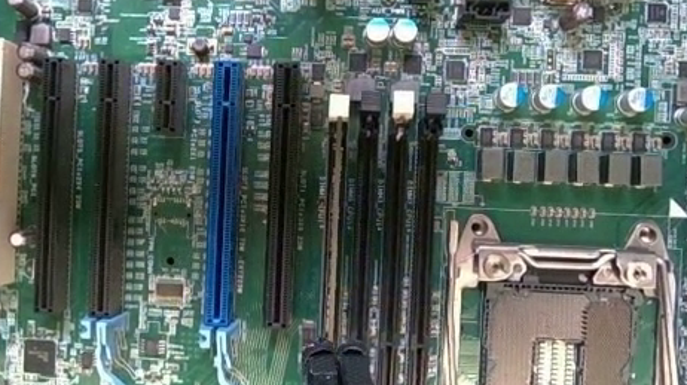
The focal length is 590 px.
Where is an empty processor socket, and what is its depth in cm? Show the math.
Location: (558, 358)
Edges: (485, 362), (628, 371)
Size in pixels = sqrt((628 - 485)^2 + (371 - 362)^2) = 143 px
True size: about 4.7 cm
Distance from the camera = focal length * true size / size in pixels = 590 * 4.7 / 143 = 19.4 cm
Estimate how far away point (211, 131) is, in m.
0.201
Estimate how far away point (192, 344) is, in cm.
20.8
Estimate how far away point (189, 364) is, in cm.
20.8
